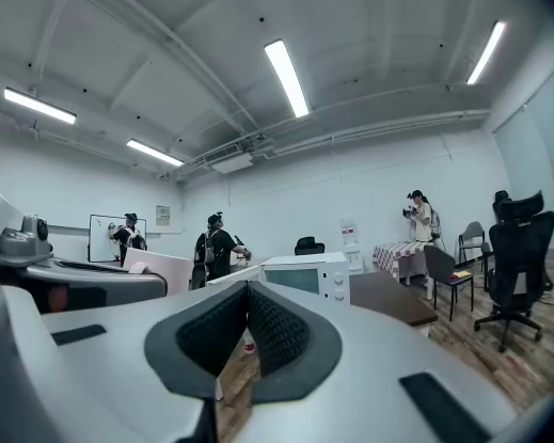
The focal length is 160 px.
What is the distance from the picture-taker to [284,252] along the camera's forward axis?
3.30 m

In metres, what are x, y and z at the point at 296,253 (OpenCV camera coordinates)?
(0.306, 0.505, 2.557)

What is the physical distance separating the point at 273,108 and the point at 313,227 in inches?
96.54

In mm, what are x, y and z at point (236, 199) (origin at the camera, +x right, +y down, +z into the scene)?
(-977, -540, 3783)

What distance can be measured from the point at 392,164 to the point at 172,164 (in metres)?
4.87

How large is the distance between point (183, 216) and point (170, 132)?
2.57m

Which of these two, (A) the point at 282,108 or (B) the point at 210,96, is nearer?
(B) the point at 210,96

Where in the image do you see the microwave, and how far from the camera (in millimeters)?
(310, 274), 798 millimeters

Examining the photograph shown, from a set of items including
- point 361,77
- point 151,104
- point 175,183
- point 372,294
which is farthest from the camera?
point 175,183

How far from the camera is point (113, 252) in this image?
2196 mm

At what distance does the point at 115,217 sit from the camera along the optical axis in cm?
231.7

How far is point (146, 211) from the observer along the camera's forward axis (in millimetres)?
3314

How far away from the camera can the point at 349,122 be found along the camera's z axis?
9.102 feet

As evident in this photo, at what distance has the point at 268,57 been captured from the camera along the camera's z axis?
1.15 meters

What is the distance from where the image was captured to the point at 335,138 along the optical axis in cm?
267.0

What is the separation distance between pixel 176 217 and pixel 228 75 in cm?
388.9

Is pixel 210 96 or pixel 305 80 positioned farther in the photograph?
pixel 305 80

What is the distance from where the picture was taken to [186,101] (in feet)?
6.51
